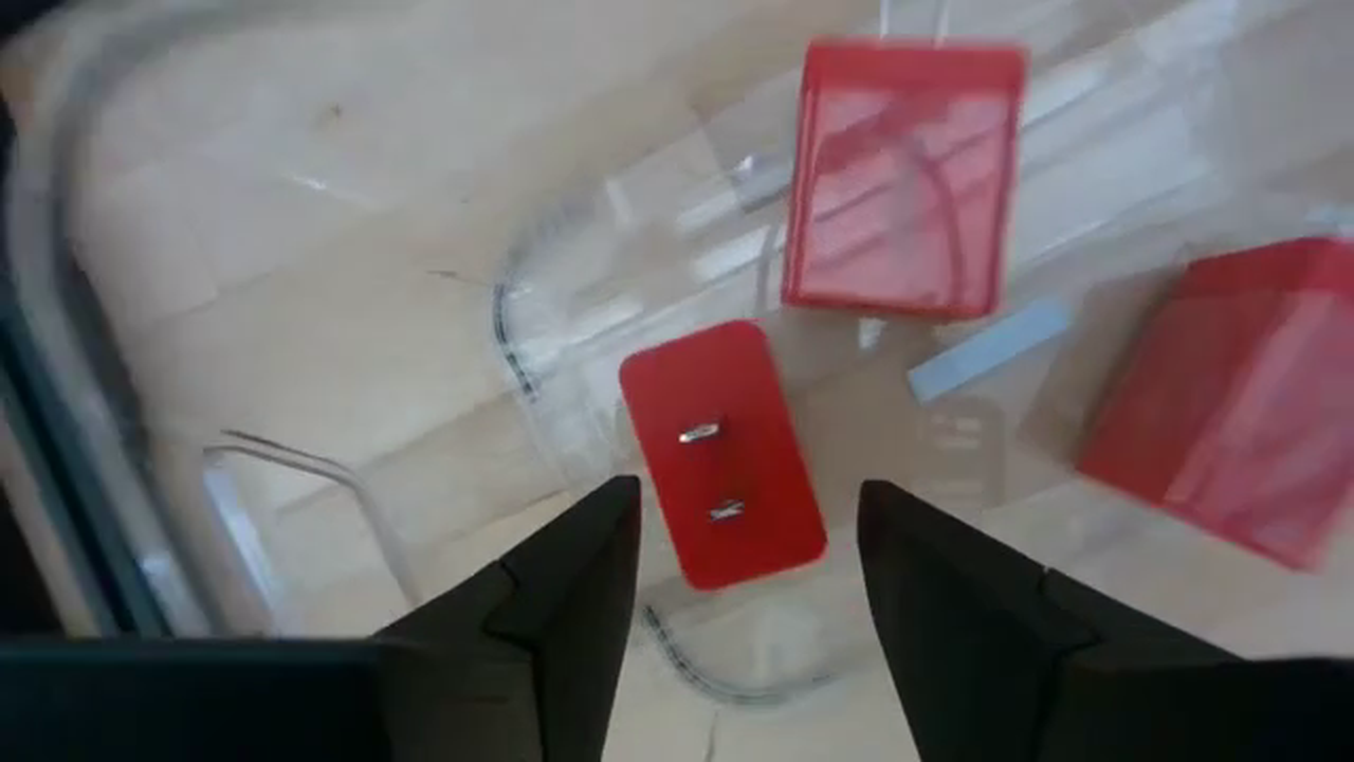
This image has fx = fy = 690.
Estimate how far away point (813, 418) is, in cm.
17.8
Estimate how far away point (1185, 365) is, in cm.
14.1
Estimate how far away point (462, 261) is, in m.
0.190
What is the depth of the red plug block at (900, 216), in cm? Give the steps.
Actual size ≈ 5.6 cm
Endpoints: (892, 312), (917, 44)
Size in pixels = √((917 − 892)² + (312 − 44)²) = 269 px
Depth = focal length × actual size / size in pixels = 690 × 5.6 / 269 = 14.4 cm
